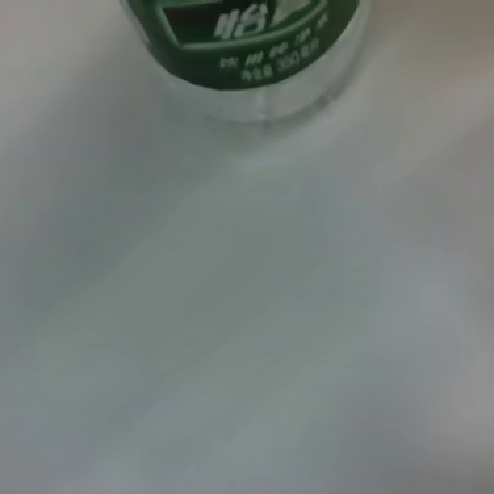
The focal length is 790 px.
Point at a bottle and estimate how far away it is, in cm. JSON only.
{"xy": [243, 59], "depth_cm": 18.0}
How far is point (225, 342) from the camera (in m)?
0.215
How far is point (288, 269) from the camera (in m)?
0.214
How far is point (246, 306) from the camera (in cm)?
21.5
